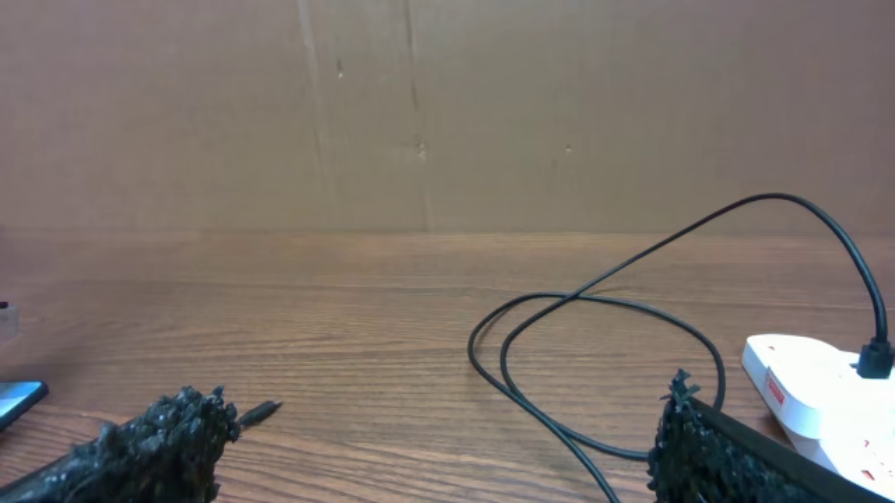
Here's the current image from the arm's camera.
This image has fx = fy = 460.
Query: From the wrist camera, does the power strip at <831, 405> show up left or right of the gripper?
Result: right
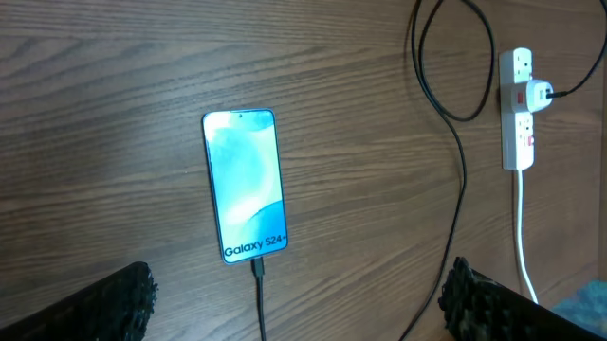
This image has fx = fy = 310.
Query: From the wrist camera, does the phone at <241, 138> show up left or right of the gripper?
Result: left
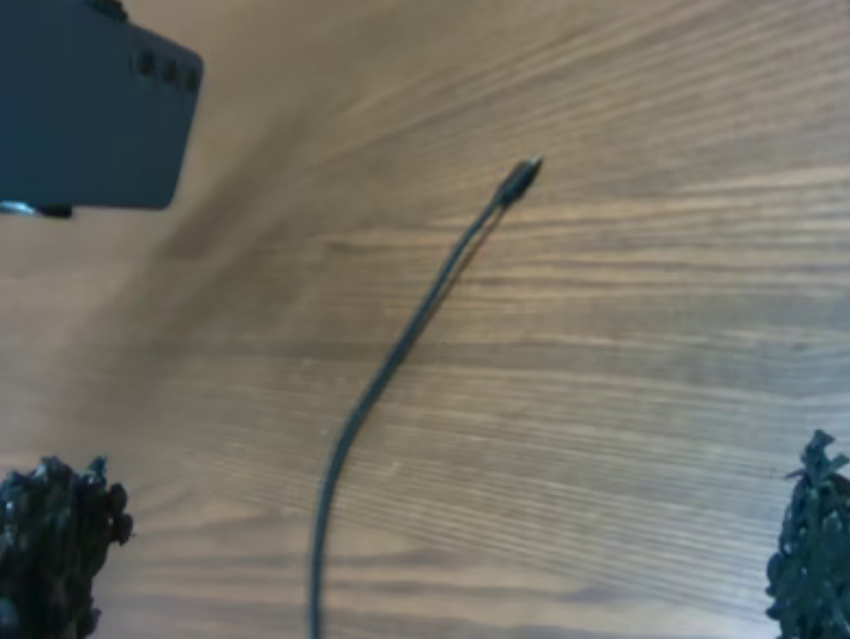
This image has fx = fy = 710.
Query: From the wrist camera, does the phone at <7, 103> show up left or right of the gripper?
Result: left
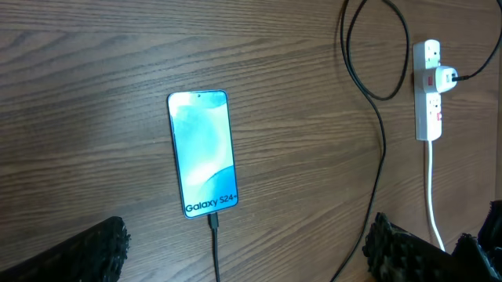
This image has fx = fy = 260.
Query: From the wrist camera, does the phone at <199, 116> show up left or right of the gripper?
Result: left
